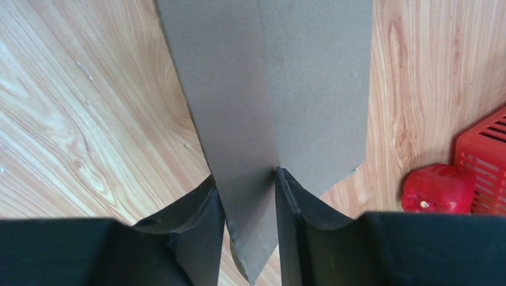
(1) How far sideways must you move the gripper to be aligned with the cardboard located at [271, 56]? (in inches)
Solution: Something like 0.6 inches to the right.
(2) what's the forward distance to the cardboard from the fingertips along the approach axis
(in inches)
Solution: 1.1 inches in the pointing direction.
